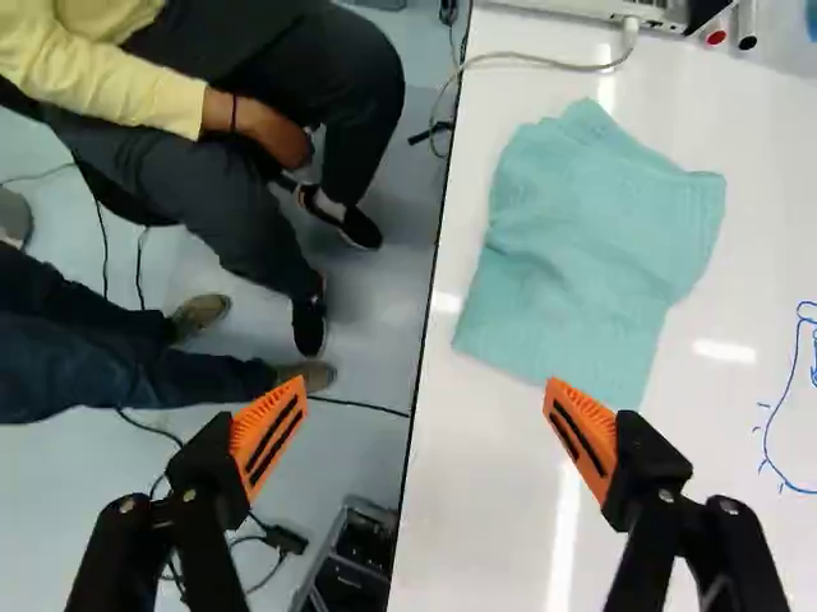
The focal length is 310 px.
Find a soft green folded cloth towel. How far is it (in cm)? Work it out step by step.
Location: (594, 242)
Endpoints: (489, 209), (683, 296)
Apparent size = sqrt((683 - 489)^2 + (296 - 209)^2) = 213 px
True size: about 17.4 cm
Distance = focal length * true size / apparent size = 310 * 17.4 / 213 = 25.3 cm
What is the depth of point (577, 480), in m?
0.24
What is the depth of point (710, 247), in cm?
25.0
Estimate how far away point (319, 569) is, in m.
0.63
